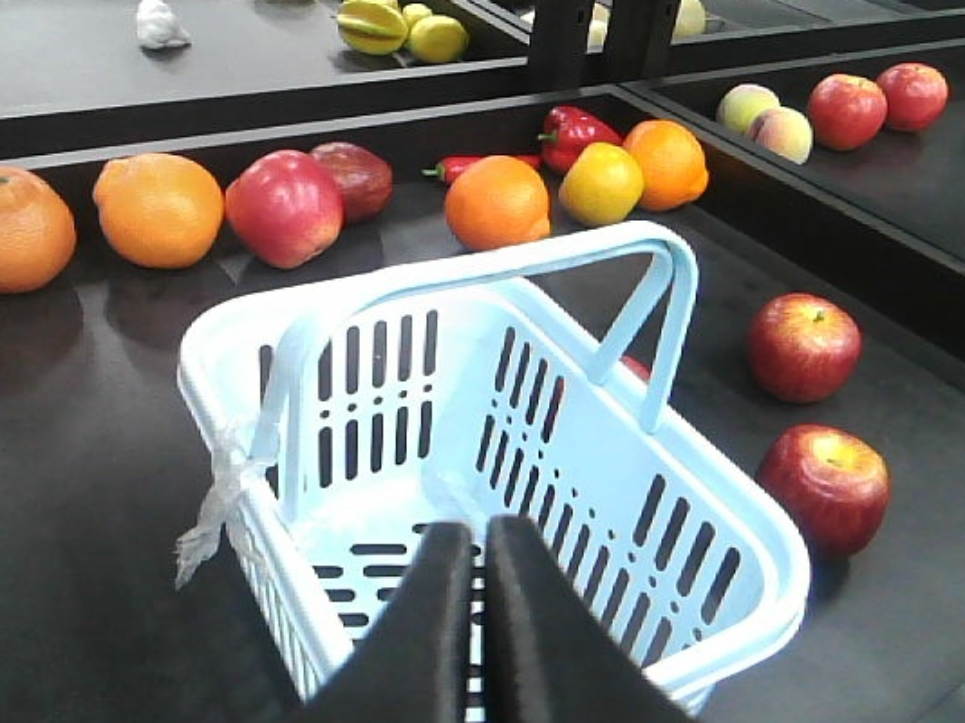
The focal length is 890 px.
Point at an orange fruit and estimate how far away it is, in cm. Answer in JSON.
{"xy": [4, 223], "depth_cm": 63.6}
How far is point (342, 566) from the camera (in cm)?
50.4
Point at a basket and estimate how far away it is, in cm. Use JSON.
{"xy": [378, 403], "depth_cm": 52.0}
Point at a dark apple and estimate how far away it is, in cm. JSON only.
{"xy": [819, 470], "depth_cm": 52.2}
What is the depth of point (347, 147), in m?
0.806
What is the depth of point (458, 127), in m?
0.921
